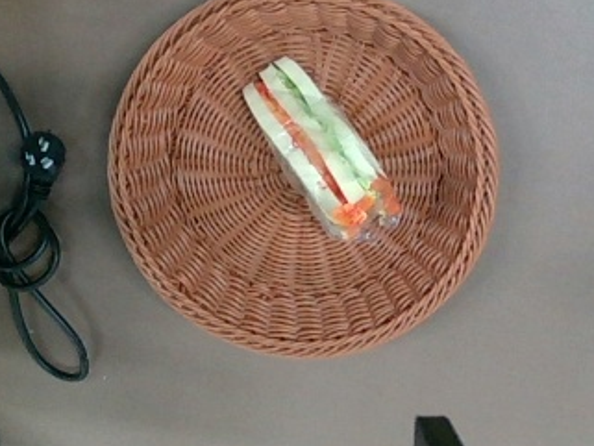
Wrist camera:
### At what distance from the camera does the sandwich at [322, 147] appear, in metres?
About 0.485 metres.

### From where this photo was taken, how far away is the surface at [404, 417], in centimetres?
About 65.7 centimetres.

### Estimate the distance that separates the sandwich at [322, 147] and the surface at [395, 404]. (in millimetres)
About 281 millimetres.

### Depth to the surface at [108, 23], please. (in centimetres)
About 57.0 centimetres.

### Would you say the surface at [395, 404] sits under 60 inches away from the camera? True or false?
True.

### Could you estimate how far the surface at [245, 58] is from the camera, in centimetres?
About 55.8 centimetres.

